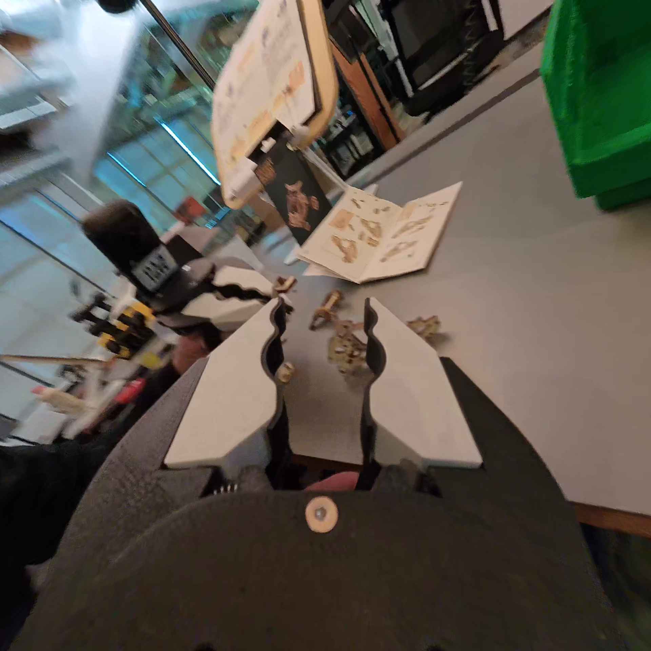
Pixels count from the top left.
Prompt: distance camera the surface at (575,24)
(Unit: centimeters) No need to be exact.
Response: 24

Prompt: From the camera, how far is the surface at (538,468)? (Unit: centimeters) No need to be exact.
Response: 6

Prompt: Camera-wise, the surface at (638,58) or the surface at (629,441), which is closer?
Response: surface at (629,441)

